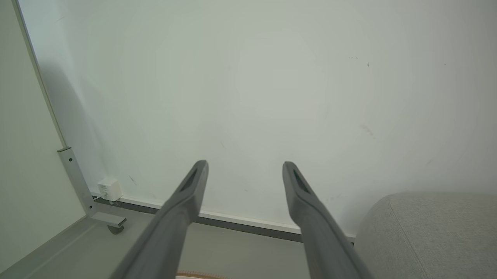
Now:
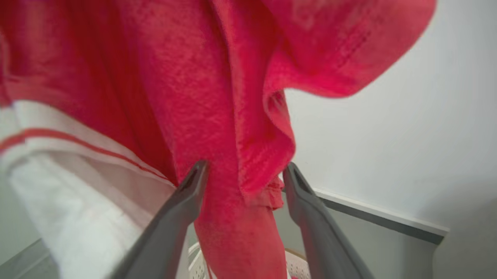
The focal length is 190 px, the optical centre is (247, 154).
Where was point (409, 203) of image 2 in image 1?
hidden
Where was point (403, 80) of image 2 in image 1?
[286, 130]
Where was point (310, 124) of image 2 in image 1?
[229, 165]
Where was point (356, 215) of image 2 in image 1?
[276, 240]
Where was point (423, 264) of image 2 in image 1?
hidden
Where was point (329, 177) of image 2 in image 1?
[250, 209]
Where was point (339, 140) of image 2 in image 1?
[253, 176]
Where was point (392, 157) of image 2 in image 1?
hidden
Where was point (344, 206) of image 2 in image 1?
[266, 234]
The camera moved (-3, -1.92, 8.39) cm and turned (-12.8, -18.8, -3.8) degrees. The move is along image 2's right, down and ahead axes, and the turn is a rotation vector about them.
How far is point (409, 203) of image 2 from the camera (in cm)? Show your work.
Match in image 1: hidden, so can't triangulate
Estimated depth ≈ 50.6 cm
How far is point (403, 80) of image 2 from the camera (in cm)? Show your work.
Match in image 1: (286, 130)
Lens distortion: too large to triangulate
Estimated depth ≈ 37.7 cm
